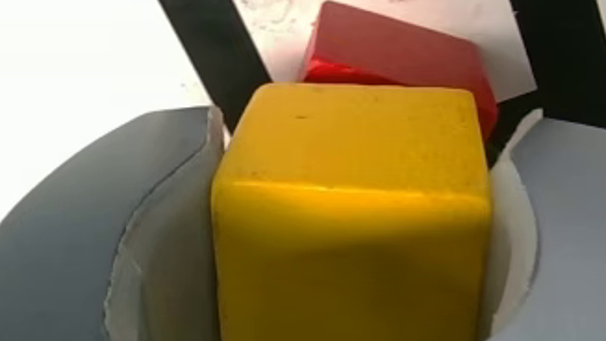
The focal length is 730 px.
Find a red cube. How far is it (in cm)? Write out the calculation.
Pixel: (404, 58)
Edge pixels: (313, 36), (494, 95)
Size in the image = sqrt((494 - 313)^2 + (95 - 36)^2) = 190 px
True size ≈ 4.2 cm
Depth = focal length * true size / size in the image = 730 * 4.2 / 190 = 16.1 cm
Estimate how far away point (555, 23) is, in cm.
17.3
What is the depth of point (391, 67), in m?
0.155
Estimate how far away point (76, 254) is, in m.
0.086
